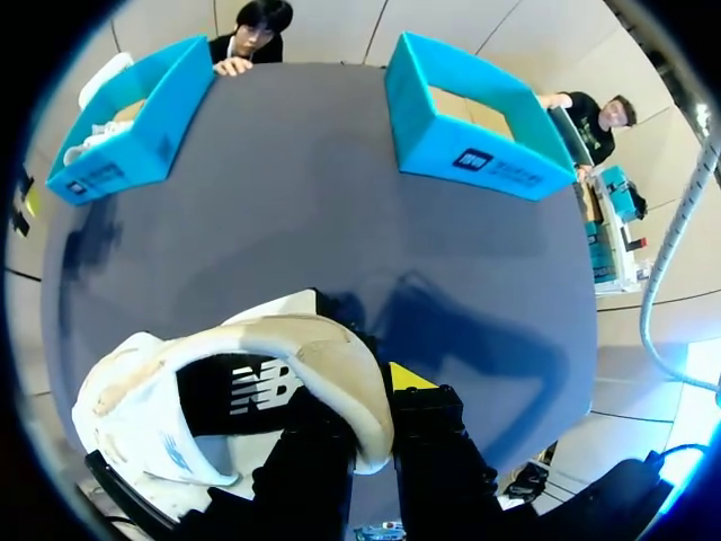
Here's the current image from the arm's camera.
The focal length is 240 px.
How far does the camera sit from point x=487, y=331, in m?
0.367 m
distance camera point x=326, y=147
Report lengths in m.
0.342 m
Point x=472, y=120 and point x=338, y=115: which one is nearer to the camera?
Point x=338, y=115
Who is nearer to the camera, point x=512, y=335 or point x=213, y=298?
Point x=213, y=298
